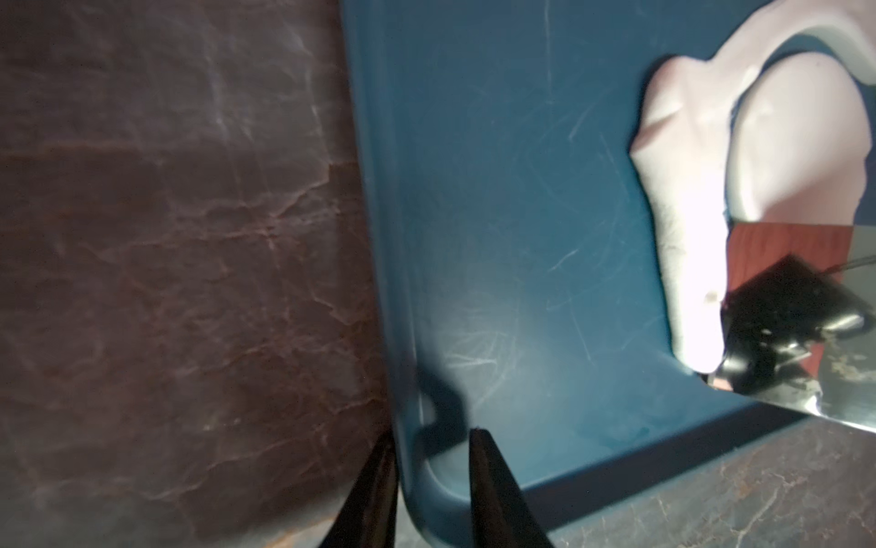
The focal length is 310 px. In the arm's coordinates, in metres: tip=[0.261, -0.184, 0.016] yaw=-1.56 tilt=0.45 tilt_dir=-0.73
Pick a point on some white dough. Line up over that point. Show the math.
White dough: pixel (695, 90)
Going straight down, the gripper lands at: (431, 439)
Error right in the picture ≈ 0.085 m
Error up in the picture ≈ 0.103 m
Picture right, in the arm's axes = (cos(yaw), sin(yaw)) = (cos(-1.56), sin(-1.56)) = (0.011, -1.000)
Picture up, in the arm's axes = (-sin(yaw), cos(yaw)) = (1.000, 0.011)
Move = error right × picture right + error up × picture up = 0.085 × (0.011, -1.000) + 0.103 × (1.000, 0.011) = (0.104, -0.084) m
Target = tip + move = (0.261, -0.184) + (0.104, -0.084) = (0.365, -0.268) m
Length of the move = √(0.104² + (-0.084)²) = 0.134 m
Lined up already (within 0.02 m)? 0.134 ≥ 0.02, so no
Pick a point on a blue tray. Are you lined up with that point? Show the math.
Blue tray: pixel (497, 90)
Going straight down, the gripper lands at: (431, 439)
Error right in the picture ≈ 0.019 m
Error up in the picture ≈ 0.099 m
Picture right, in the arm's axes = (cos(yaw), sin(yaw)) = (cos(-1.56), sin(-1.56)) = (0.011, -1.000)
Picture up, in the arm's axes = (-sin(yaw), cos(yaw)) = (1.000, 0.011)
Move = error right × picture right + error up × picture up = 0.019 × (0.011, -1.000) + 0.099 × (1.000, 0.011) = (0.099, -0.018) m
Target = tip + move = (0.261, -0.184) + (0.099, -0.018) = (0.360, -0.202) m
Length of the move = √(0.099² + (-0.018)²) = 0.101 m
Lined up (within 0.02 m)? 0.101 ≥ 0.02, so no
